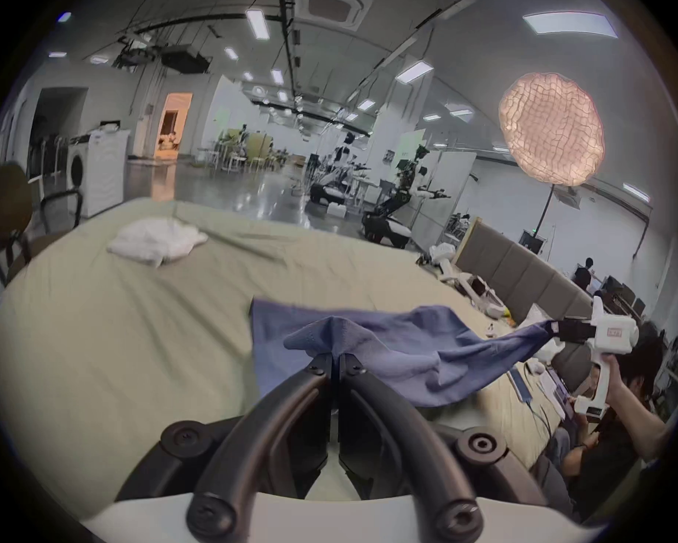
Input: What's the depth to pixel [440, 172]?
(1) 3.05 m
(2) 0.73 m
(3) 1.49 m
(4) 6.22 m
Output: 1
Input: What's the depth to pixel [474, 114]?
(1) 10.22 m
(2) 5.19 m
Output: 2
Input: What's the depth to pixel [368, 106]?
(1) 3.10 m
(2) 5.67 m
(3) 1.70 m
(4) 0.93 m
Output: 2
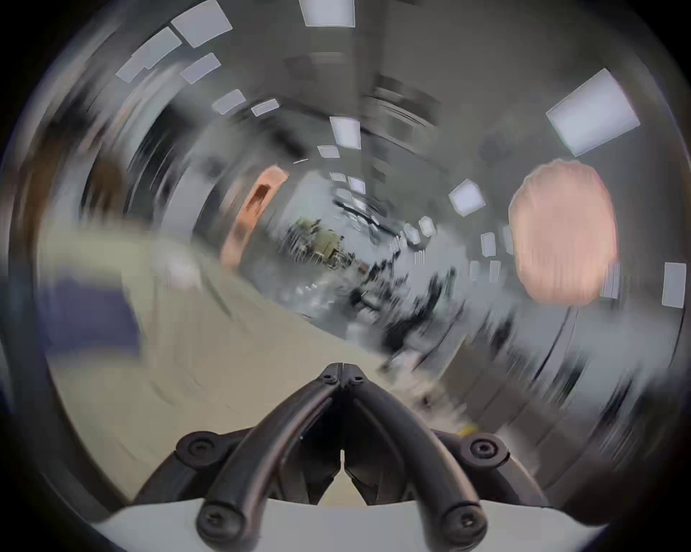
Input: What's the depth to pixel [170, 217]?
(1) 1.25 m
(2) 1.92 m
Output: 2
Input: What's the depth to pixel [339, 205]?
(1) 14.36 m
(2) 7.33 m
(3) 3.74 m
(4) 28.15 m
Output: 2
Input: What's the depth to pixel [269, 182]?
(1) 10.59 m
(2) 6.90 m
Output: 2
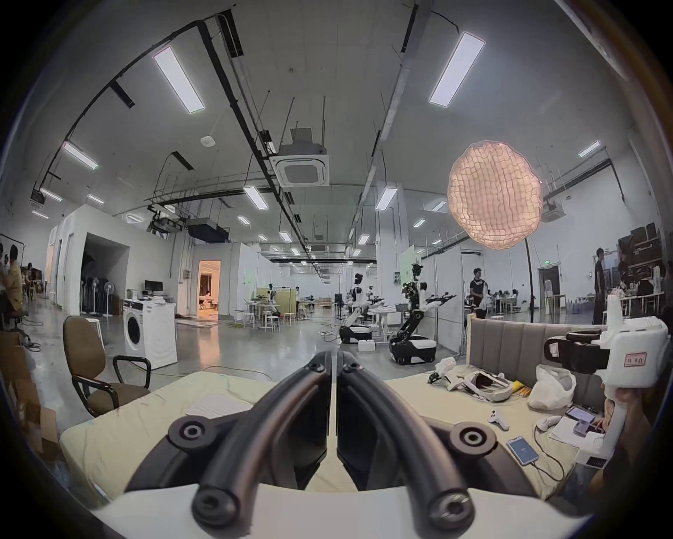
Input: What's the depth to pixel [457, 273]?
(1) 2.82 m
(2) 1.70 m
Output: 1
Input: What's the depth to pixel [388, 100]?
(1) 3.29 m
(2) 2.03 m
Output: 1
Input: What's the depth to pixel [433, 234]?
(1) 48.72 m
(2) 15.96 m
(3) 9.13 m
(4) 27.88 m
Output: 3
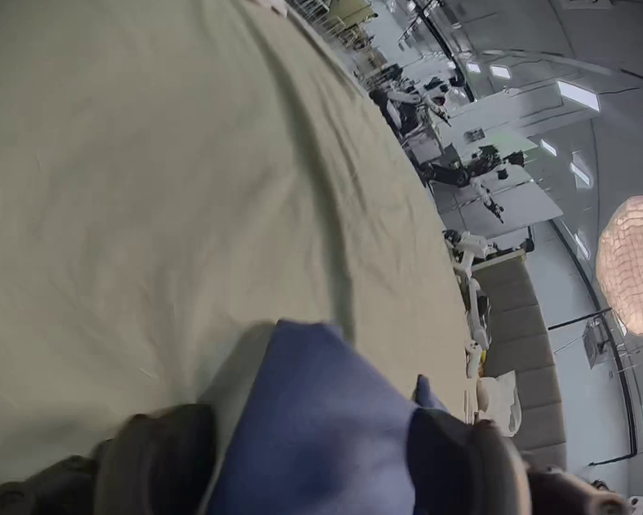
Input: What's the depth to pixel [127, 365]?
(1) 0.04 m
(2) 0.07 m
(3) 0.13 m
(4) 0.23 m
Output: 2
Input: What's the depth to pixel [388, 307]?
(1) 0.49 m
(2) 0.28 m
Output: 2
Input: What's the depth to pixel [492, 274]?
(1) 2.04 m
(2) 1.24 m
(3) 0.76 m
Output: 2
